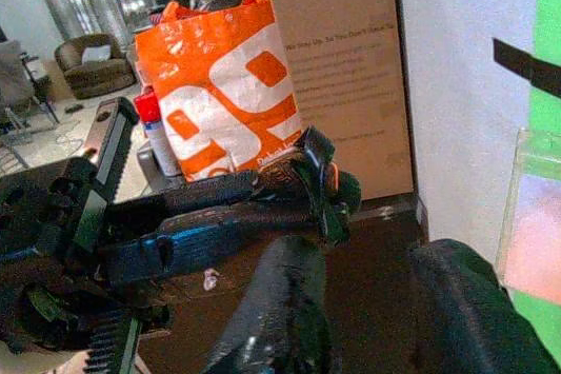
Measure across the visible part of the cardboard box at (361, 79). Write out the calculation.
Physical size ≈ 15.1 cm
Opposite edges: (295, 86), (401, 75)
Apparent size = √((401 - 295)² + (86 - 75)²) = 107 px
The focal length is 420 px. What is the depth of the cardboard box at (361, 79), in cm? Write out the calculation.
Depth = focal length × physical size / apparent size = 420 × 15.1 / 107 = 59.3 cm
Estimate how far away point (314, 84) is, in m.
0.60
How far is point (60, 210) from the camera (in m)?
0.12
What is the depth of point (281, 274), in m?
0.08
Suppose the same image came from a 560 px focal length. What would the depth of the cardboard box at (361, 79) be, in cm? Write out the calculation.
Depth = focal length × physical size / apparent size = 560 × 15.1 / 107 = 79.0 cm
